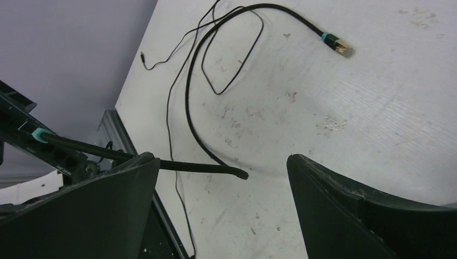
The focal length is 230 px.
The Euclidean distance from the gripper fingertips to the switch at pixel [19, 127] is 6.6 inches.
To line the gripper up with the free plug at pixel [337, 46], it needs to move 5.7 inches right.
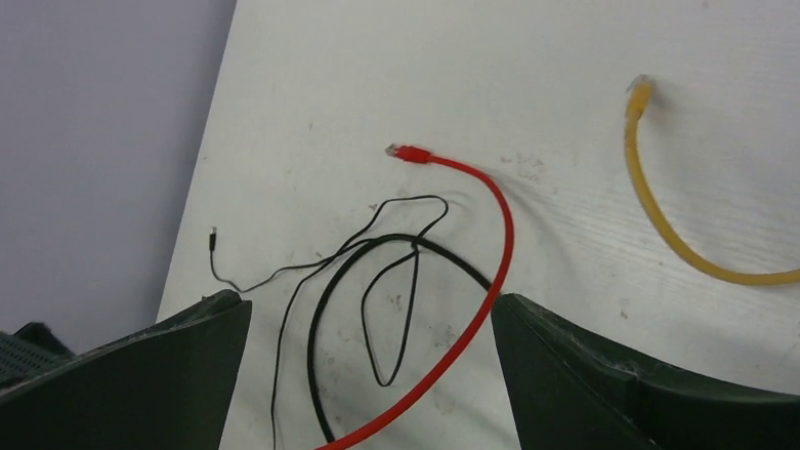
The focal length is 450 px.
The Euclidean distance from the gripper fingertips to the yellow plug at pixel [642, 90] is 9.2 inches.
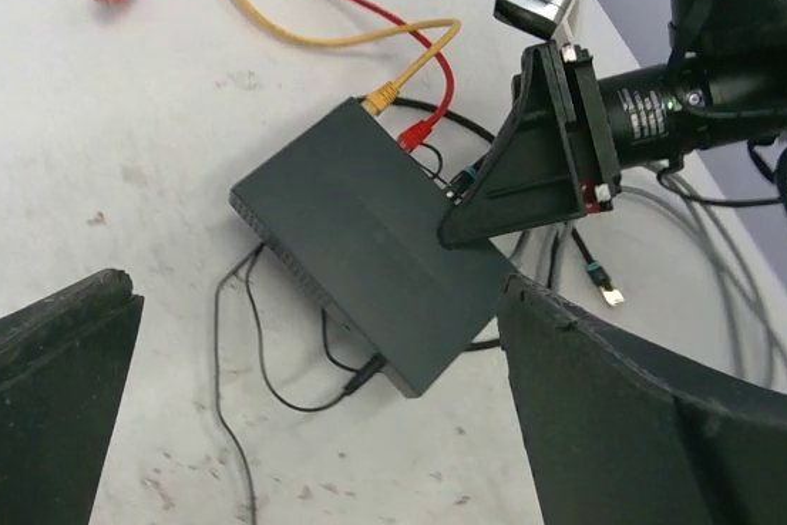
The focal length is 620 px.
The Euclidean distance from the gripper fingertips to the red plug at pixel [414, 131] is 12.5 inches.
